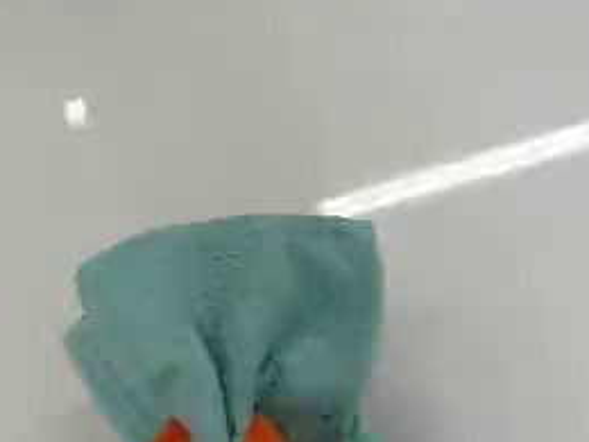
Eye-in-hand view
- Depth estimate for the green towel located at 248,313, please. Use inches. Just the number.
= 6.1
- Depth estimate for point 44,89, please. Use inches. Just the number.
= 13.2
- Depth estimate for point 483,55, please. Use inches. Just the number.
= 14.2
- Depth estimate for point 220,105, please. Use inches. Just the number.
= 13.2
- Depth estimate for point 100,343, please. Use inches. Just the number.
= 6.0
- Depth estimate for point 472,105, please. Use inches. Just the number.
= 13.6
